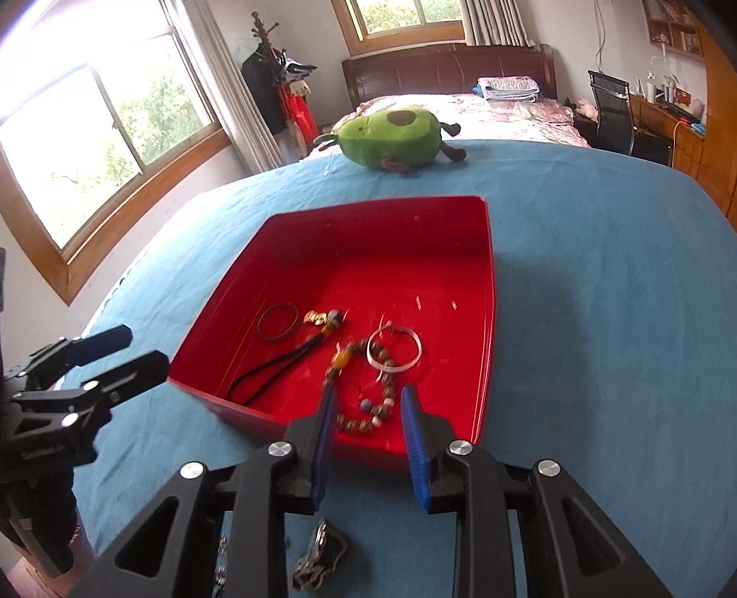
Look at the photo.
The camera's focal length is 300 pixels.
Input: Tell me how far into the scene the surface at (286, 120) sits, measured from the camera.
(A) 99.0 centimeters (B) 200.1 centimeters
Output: B
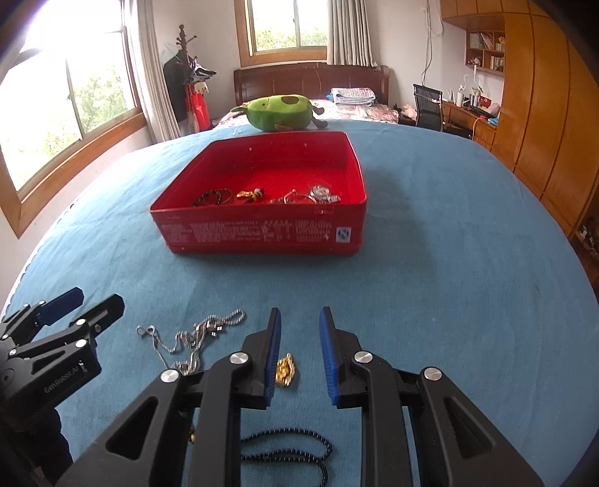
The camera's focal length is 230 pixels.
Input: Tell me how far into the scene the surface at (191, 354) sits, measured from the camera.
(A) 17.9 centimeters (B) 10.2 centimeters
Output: A
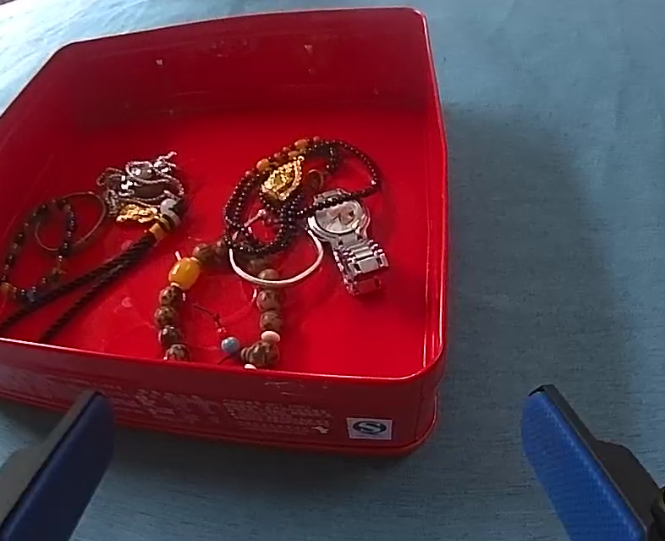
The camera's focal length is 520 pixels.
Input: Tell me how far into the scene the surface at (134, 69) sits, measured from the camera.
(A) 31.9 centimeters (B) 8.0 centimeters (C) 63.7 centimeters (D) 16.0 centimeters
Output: A
